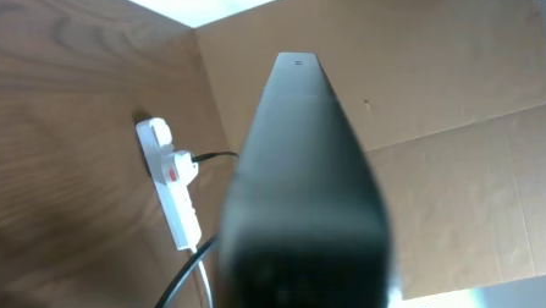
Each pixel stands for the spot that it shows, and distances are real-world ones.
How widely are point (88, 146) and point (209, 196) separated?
36.4 centimetres

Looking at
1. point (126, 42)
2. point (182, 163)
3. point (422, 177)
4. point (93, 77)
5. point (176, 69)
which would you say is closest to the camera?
point (93, 77)

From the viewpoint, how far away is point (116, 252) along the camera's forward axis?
475mm

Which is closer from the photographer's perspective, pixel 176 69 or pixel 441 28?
pixel 176 69

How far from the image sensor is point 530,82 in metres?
0.883

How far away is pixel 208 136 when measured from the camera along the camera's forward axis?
906mm

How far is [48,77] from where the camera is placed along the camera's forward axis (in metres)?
0.441

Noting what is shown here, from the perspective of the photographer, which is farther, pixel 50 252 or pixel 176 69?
pixel 176 69

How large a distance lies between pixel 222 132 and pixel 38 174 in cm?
65.0

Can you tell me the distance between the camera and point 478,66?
0.899 metres

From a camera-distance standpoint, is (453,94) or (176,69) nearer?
(176,69)

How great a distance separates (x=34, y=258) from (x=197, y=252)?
0.310 m

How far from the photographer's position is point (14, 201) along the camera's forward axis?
353mm

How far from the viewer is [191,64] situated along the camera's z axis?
925 millimetres

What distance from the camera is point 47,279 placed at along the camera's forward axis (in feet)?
1.198

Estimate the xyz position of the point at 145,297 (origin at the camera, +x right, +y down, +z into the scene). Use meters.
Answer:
(-0.163, 0.184, 0.508)

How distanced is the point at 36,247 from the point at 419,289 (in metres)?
0.918

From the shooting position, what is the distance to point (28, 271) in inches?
13.72

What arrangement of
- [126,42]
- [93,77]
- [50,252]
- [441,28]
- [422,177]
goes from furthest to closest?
[422,177] → [441,28] → [126,42] → [93,77] → [50,252]

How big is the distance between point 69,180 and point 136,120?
19.4 cm

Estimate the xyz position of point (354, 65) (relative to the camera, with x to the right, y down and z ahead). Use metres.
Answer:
(0.197, -0.212, 0.951)

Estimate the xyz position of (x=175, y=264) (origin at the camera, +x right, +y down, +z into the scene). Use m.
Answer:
(-0.149, 0.168, 0.604)

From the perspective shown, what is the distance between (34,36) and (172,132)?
310 mm
